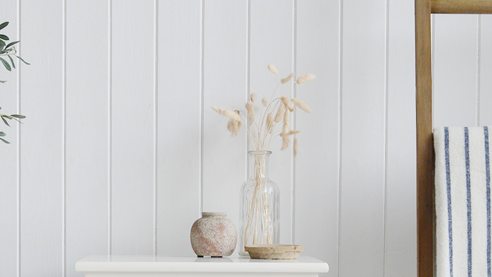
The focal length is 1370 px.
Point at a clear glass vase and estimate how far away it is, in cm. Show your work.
Pixel: (258, 203)
Edges: (257, 245), (260, 150)
Size in the image = √((260 - 257)² + (245 - 150)²) = 95 px
True size ≈ 16.1 cm
Depth = focal length · true size / size in the image = 1370 · 16.1 / 95 = 232.2 cm
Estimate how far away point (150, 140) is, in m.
2.406
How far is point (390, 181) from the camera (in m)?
2.408
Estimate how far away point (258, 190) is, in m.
2.293
